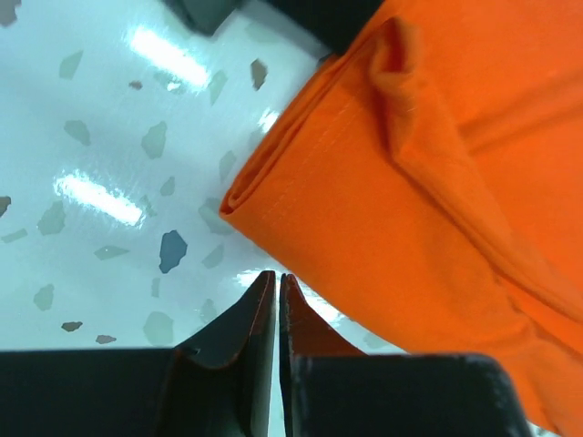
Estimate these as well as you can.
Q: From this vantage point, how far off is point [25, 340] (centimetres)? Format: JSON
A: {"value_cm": 16.6}
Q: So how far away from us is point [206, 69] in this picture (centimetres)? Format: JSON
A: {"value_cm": 15.3}
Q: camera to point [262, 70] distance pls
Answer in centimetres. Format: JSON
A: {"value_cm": 15.8}
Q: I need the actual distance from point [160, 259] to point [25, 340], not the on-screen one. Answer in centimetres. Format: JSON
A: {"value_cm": 7.4}
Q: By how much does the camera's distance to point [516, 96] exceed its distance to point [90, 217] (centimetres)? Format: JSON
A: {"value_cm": 2.8}
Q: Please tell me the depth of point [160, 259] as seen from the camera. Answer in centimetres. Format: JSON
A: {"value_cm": 17.0}
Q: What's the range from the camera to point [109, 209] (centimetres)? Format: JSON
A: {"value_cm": 15.9}
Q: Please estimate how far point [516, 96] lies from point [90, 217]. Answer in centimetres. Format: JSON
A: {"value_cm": 22.1}
